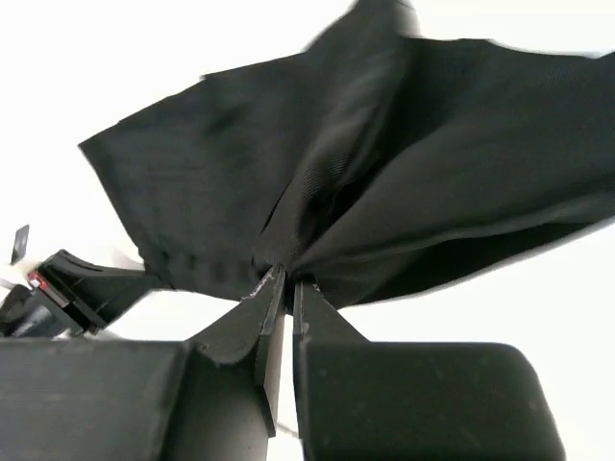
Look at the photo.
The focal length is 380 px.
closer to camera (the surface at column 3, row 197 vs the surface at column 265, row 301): The surface at column 265, row 301.
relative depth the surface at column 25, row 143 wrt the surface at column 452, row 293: 20.9cm.
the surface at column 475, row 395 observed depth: 3.2cm.
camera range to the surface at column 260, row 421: 7.5cm.
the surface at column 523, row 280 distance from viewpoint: 27.3cm.
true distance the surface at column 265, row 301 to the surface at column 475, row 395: 7.9cm.
